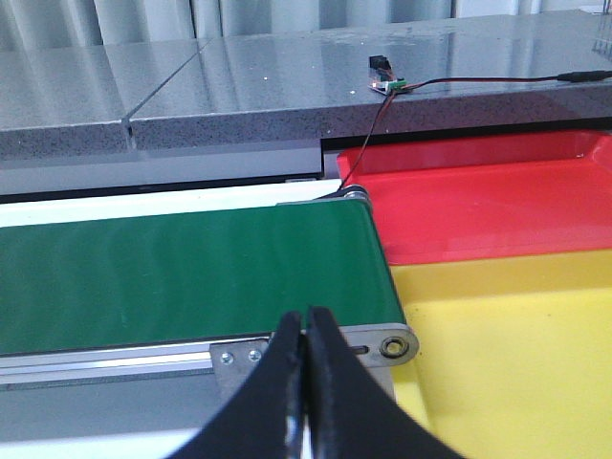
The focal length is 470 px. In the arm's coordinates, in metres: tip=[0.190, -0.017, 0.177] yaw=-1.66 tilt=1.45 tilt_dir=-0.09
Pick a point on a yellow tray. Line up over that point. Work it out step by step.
Yellow tray: at (509, 378)
Going straight down, the gripper lands: below the picture
Error right in the picture ≈ 0.117 m
Error up in the picture ≈ 0.134 m
Picture right, in the arm's axes = (cos(yaw), sin(yaw)) = (cos(-1.66), sin(-1.66)) = (-0.089, -0.996)
Picture up, in the arm's axes = (-sin(yaw), cos(yaw)) = (0.996, -0.089)
Move = error right × picture right + error up × picture up = 0.117 × (-0.089, -0.996) + 0.134 × (0.996, -0.089) = (0.123, -0.128) m
Target = tip + move = (0.190, -0.017) + (0.123, -0.128) = (0.313, -0.145) m
Length of the move = √(0.123² + (-0.128)²) = 0.178 m
Already lined up (within 0.02 m)? 0.178 ≥ 0.02, so no
